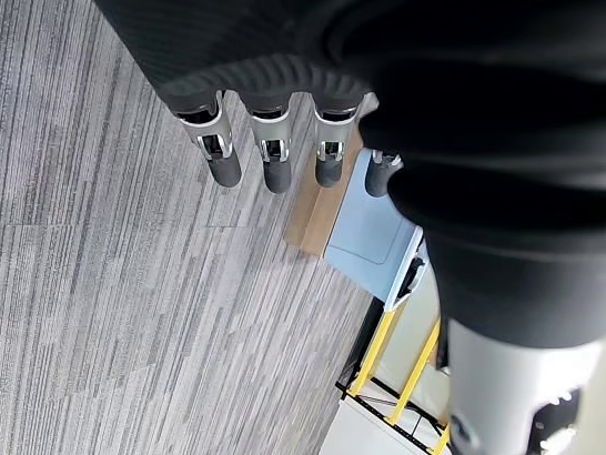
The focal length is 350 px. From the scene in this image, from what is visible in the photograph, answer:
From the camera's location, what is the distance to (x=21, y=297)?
565mm

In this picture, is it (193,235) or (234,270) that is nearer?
(193,235)

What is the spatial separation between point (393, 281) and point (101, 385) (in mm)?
775

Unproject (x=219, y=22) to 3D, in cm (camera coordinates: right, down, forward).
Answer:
(-1.6, -4.0, 7.1)

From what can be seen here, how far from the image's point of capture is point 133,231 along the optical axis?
26.99 inches

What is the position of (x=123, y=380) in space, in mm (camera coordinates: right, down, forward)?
(-430, 366, 800)

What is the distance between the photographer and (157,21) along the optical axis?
7.3cm

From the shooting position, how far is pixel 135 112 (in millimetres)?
607

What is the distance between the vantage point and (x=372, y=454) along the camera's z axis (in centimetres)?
256.4

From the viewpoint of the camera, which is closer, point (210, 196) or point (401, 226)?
point (210, 196)

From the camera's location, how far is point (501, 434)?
6.3cm

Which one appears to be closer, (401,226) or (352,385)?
(401,226)

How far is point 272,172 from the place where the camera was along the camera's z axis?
18.5 cm

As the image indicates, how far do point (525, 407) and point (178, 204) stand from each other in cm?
76.0

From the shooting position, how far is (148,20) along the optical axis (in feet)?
0.241

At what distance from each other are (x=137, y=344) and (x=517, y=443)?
0.885 metres

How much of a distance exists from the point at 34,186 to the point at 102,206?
0.351 ft

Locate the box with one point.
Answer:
(376, 243)
